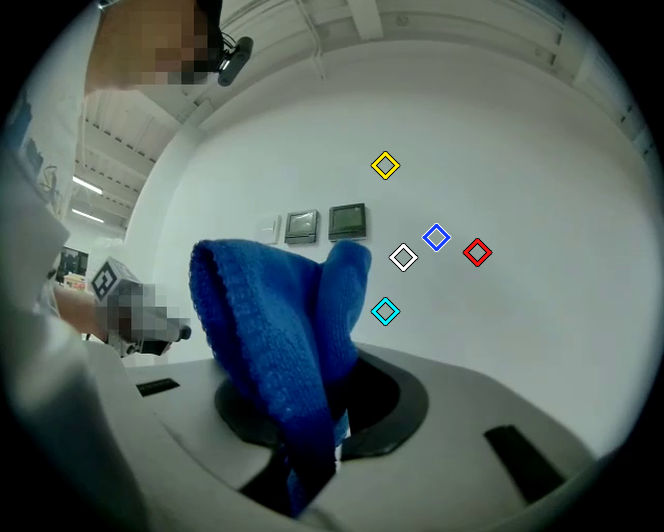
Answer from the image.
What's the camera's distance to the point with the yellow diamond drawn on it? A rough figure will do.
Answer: 36 cm
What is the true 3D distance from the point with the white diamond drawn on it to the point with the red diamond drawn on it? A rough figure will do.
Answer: 15 cm
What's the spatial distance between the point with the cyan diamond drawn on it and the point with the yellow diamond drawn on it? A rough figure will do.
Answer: 36 cm
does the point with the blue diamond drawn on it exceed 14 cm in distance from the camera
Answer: yes
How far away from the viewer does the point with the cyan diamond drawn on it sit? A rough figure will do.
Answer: 29 cm
